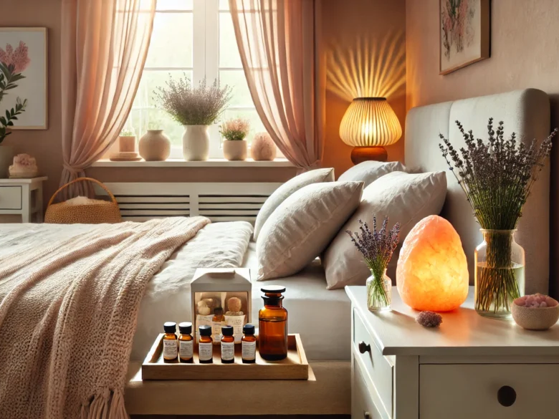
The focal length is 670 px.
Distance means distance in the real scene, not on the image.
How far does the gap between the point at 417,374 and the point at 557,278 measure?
2.30 ft

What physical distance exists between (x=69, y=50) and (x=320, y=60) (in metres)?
1.68

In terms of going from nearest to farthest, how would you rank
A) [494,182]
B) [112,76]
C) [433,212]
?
[494,182] → [433,212] → [112,76]

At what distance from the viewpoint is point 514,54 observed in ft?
7.33

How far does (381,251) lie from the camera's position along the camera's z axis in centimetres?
162

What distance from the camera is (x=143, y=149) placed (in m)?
4.55

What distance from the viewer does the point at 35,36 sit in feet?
15.2

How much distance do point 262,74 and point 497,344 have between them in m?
3.44

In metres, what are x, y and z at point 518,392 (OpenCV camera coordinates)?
(0.47, 0.36, 1.30)

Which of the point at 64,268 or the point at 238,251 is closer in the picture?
the point at 64,268

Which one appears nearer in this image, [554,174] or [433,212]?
[554,174]

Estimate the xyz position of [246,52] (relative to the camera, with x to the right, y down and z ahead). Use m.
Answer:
(-0.22, -1.05, 4.52)

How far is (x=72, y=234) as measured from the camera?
2.99 metres

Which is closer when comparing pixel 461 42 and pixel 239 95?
pixel 461 42

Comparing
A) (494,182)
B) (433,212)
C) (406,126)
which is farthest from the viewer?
(406,126)

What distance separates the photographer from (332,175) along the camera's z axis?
10.8 ft

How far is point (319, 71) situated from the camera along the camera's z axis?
14.7 ft

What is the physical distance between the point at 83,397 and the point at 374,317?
2.72 feet

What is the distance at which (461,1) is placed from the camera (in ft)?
9.57

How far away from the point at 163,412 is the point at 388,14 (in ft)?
11.5

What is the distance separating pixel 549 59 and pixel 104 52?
3.30 meters

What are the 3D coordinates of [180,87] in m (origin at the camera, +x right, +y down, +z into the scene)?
(-0.66, -0.81, 4.47)

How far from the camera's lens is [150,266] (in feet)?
7.12
